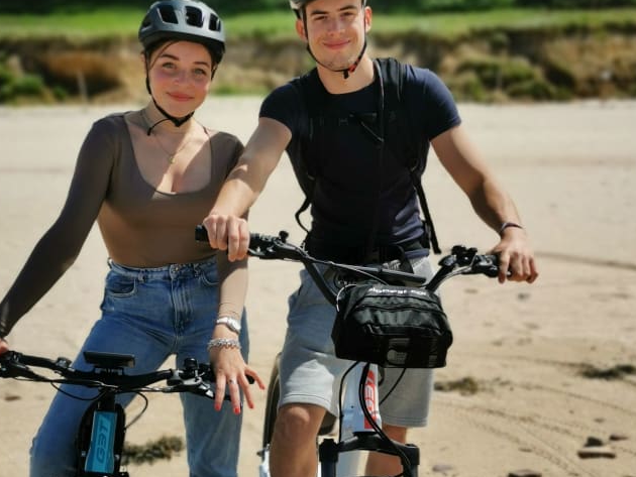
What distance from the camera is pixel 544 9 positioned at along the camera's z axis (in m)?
49.3

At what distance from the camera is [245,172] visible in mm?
3079

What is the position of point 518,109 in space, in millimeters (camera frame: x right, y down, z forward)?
(6415, -4140, 29622)

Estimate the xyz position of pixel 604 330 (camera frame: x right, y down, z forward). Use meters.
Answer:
(2.30, 0.74, 7.44)

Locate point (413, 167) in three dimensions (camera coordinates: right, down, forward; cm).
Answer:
(35, -26, 338)

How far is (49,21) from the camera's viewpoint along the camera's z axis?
153 feet

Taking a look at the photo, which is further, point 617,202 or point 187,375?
point 617,202

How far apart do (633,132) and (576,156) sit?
5.00m

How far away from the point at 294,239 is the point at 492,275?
7775 millimetres

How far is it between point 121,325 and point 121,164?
55cm

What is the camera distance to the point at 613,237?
35.2ft

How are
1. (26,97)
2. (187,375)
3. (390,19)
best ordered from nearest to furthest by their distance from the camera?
1. (187,375)
2. (26,97)
3. (390,19)

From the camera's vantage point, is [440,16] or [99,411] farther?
[440,16]

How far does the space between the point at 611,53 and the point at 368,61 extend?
38471mm

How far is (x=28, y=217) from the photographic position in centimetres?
1153

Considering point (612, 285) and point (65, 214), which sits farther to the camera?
point (612, 285)

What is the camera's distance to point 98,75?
3557 cm

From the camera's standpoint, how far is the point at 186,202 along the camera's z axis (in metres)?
3.16

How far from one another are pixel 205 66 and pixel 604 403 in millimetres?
3794

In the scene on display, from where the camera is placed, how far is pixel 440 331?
2.53 meters

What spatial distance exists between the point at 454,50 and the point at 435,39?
1.03m

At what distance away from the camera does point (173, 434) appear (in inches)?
209

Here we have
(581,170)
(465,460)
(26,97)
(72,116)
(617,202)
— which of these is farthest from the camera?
(26,97)
